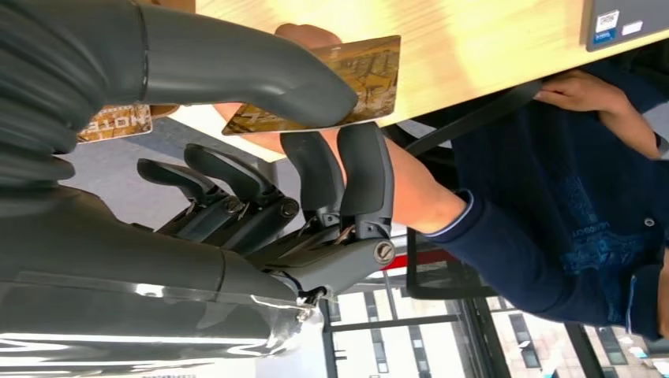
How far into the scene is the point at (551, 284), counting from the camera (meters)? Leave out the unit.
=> 0.500
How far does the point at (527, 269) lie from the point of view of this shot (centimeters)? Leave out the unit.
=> 48.6
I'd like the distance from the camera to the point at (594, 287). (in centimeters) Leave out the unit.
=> 50.4
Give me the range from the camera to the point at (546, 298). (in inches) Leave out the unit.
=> 19.8
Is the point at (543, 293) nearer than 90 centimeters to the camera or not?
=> Yes
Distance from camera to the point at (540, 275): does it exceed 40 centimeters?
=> Yes
